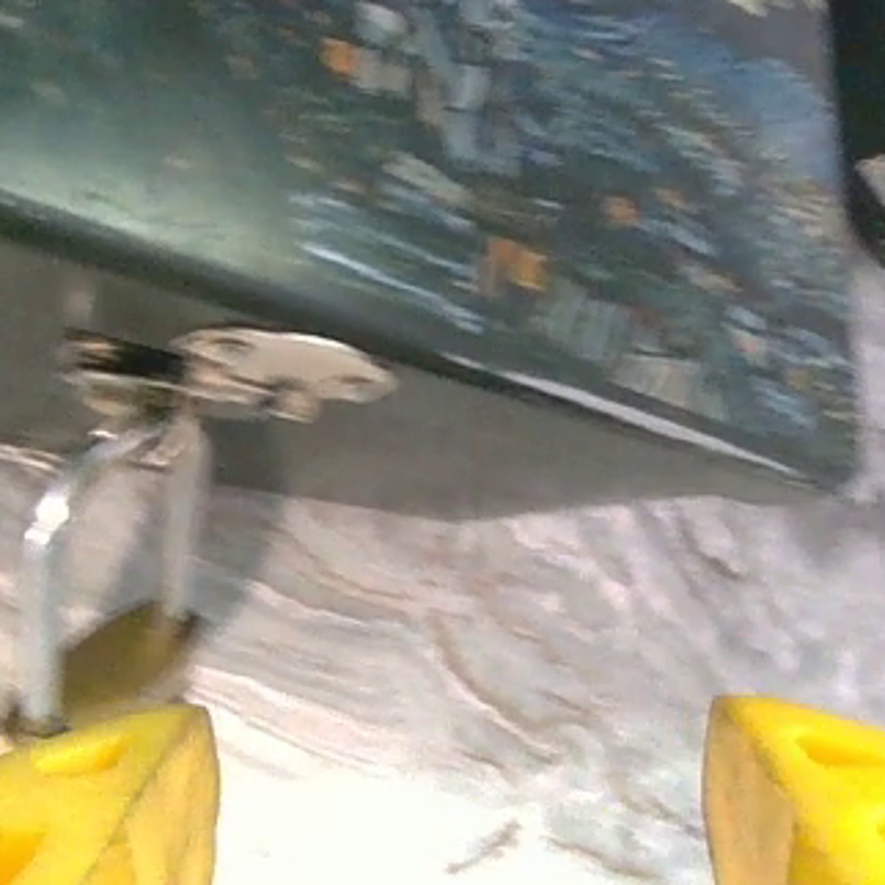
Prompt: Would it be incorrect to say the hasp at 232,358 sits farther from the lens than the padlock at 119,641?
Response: yes

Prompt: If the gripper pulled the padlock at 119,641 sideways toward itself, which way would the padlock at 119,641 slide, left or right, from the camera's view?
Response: right

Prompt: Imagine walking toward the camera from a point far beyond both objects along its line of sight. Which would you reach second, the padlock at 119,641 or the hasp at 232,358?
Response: the hasp

